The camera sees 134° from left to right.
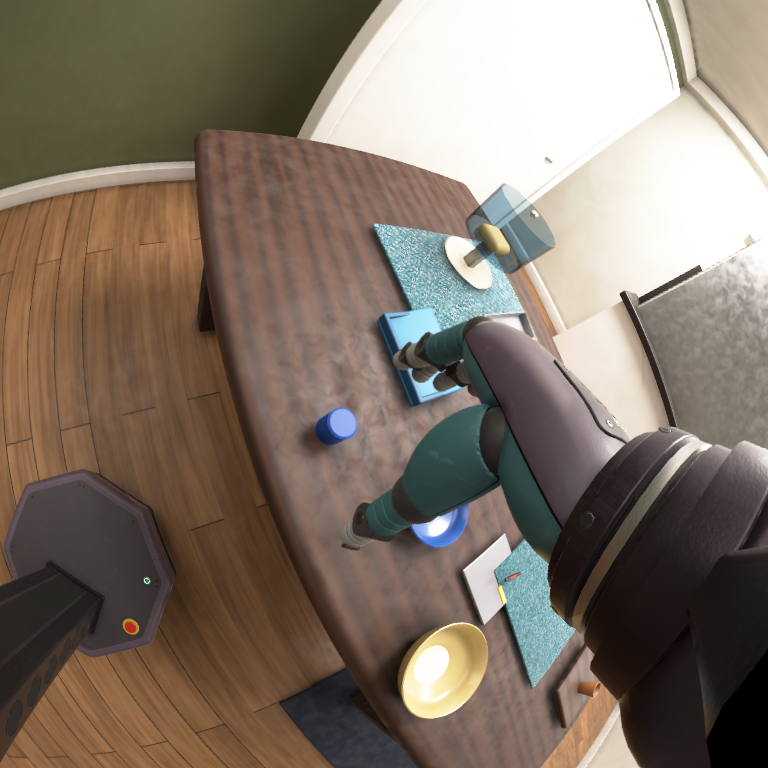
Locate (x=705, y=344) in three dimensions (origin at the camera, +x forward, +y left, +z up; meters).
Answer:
(1.395, -2.084, 0.256)

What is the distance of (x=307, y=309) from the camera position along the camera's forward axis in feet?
1.70

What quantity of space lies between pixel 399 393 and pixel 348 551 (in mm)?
272

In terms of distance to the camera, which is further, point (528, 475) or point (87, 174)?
point (87, 174)

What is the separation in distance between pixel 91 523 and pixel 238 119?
5.806 feet

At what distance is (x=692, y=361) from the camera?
4.893 ft

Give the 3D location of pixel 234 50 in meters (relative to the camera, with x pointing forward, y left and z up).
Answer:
(0.763, 0.630, 1.405)

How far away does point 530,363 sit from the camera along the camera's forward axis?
0.10 m

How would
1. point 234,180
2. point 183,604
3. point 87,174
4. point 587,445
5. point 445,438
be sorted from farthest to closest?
point 87,174 → point 183,604 → point 234,180 → point 445,438 → point 587,445

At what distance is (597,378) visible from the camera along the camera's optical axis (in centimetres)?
208.9

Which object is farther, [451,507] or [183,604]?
[183,604]

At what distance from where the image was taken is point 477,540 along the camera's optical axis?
1.785 feet

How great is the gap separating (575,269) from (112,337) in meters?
3.44

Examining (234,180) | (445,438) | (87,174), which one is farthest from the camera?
(87,174)

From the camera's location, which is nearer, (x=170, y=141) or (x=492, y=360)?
(x=492, y=360)

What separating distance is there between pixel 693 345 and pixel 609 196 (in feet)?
5.26

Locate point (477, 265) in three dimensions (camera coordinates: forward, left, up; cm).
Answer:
(82.3, -25.2, 31.9)

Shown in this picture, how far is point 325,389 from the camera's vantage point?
48.8 cm

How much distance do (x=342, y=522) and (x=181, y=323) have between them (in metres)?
1.09

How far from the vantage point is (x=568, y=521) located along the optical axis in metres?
0.06

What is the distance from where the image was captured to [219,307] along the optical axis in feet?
1.46

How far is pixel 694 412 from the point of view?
4.983 ft

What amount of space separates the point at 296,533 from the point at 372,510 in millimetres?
312
